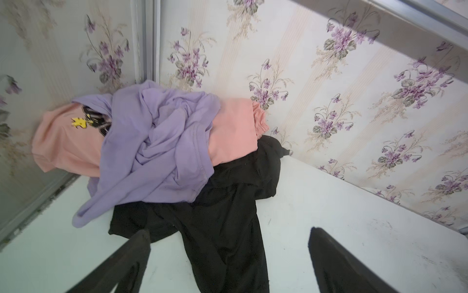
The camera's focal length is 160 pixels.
[request] Moving the lilac-purple garment seen at 155,166 away from the photo's centre by pushing: which side is the pusher on, right or left?
[reply] right
[request] With the camera held level facing north, which way from centre lies the lilac-purple garment seen at 155,166, east or west?
[reply] west
